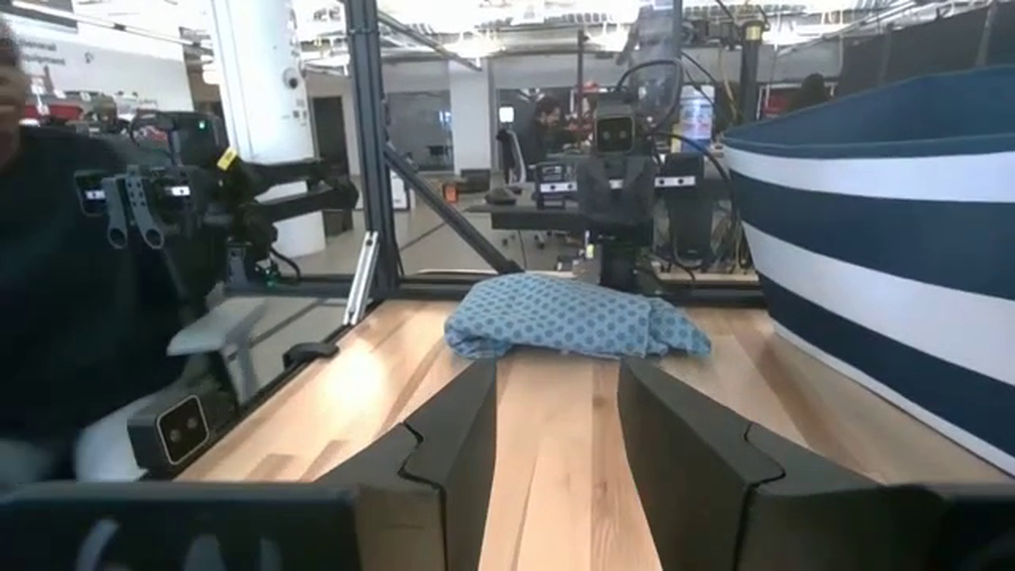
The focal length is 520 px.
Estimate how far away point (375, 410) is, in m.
0.493
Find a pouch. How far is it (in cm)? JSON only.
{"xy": [573, 318], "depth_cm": 58.7}
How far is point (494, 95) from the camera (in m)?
4.191
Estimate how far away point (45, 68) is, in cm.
413.7
